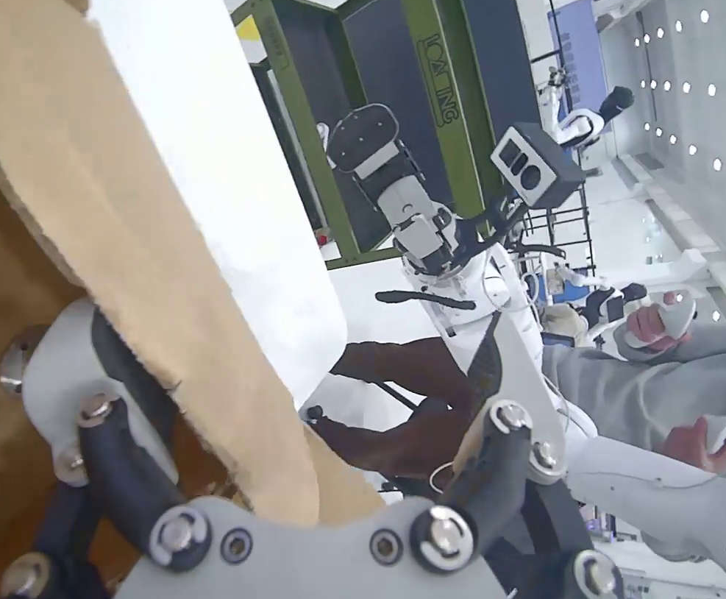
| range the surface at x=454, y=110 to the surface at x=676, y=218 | 215 inches |
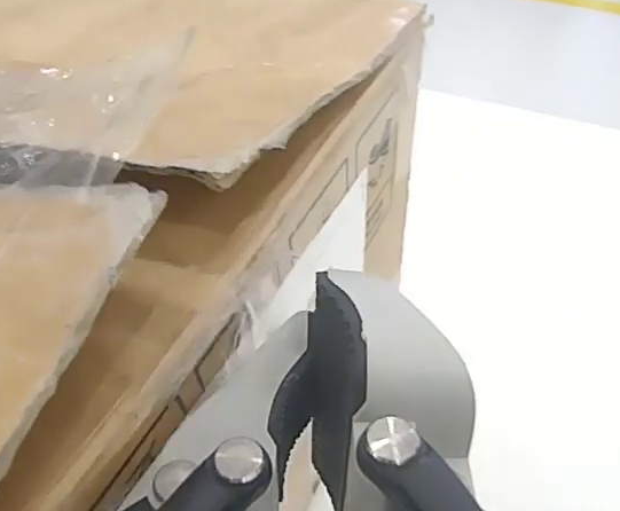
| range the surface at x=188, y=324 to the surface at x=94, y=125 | 2 inches |
